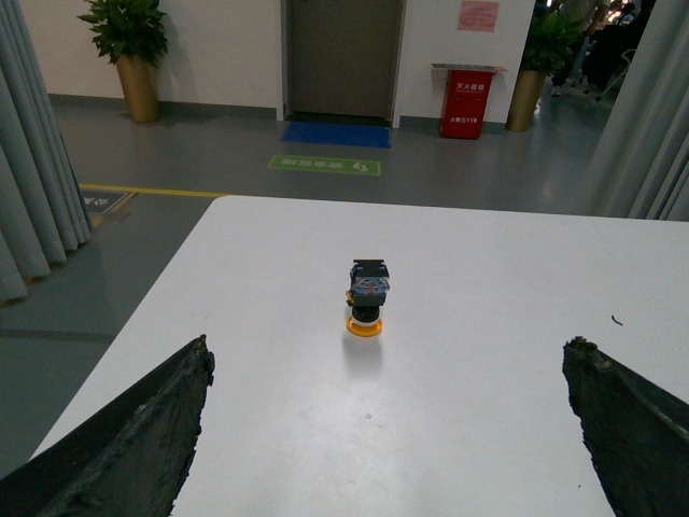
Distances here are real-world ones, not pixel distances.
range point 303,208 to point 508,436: 485 mm
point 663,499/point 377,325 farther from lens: point 377,325
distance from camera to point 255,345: 424 mm
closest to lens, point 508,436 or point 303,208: point 508,436
